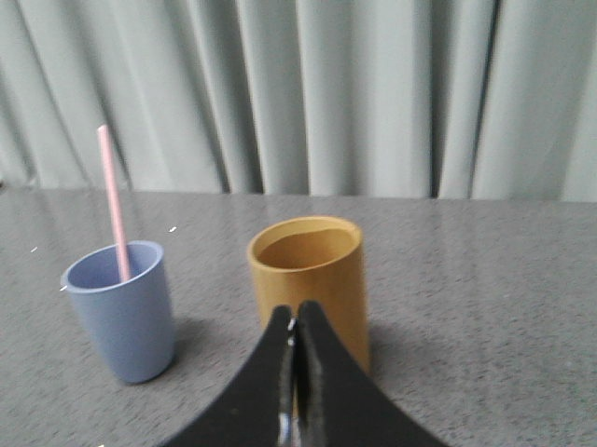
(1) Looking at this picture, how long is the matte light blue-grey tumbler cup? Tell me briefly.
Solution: It's about 12.0 cm long.
